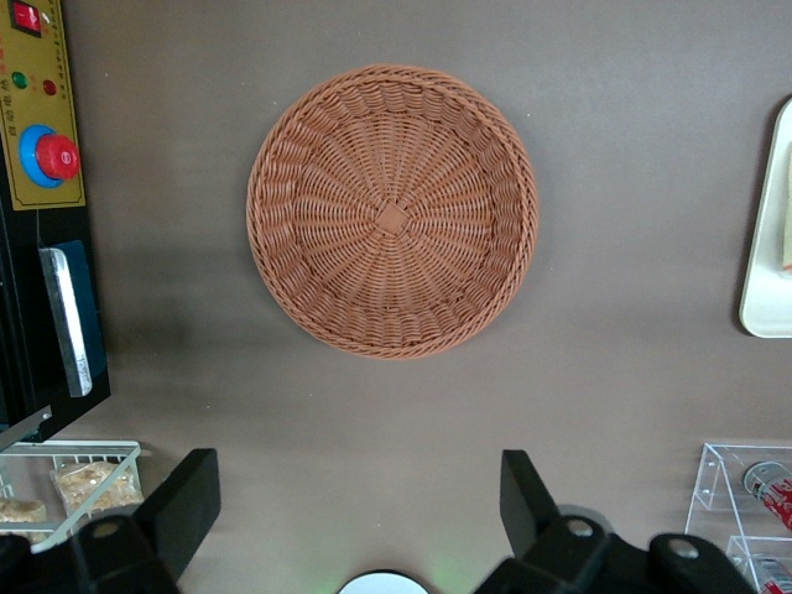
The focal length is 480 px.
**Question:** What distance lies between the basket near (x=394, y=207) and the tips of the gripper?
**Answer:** Something like 39.0 centimetres.

